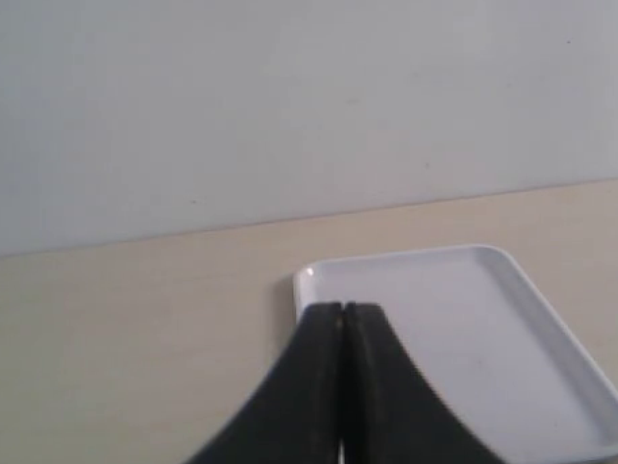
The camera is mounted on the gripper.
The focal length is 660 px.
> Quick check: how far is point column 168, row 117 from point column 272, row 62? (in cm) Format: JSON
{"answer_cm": 11.2}
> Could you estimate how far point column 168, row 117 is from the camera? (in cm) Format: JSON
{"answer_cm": 63.4}
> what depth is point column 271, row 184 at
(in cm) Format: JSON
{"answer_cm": 68.8}
